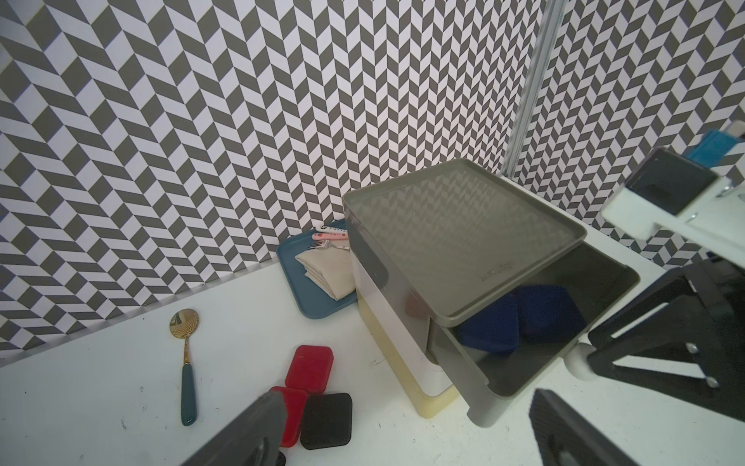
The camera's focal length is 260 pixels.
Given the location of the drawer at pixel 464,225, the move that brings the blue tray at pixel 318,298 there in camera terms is 212 millimeters to the right, 110 millimeters up and 183 millimeters back.
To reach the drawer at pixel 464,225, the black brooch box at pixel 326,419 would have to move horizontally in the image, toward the right.
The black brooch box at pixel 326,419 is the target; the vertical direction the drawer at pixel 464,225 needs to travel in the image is down.
